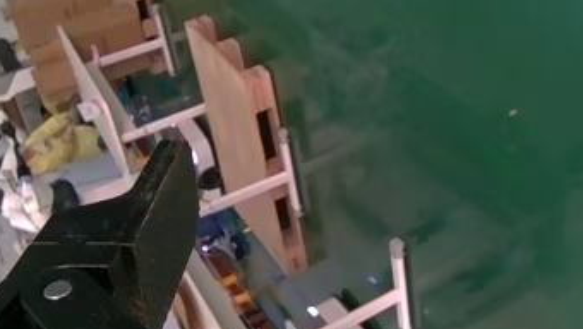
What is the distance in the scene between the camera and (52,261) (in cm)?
12.2

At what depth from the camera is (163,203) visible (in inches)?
5.61

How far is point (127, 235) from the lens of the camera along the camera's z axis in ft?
0.420

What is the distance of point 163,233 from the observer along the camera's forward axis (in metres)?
0.141

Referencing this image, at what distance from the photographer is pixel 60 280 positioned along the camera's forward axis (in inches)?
4.50
